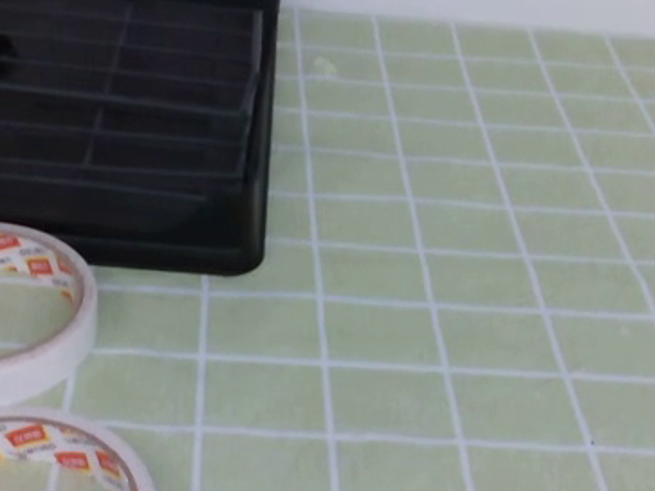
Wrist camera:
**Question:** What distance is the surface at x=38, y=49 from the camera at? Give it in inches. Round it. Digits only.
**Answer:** 22

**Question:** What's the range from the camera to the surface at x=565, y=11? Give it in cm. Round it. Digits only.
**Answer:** 71

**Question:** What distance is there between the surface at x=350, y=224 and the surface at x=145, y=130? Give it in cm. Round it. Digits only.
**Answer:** 10

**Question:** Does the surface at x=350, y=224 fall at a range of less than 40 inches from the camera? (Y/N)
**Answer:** Y

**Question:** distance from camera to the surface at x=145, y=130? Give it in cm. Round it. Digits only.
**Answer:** 51

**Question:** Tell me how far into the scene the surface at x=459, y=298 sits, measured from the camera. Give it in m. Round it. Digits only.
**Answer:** 0.47

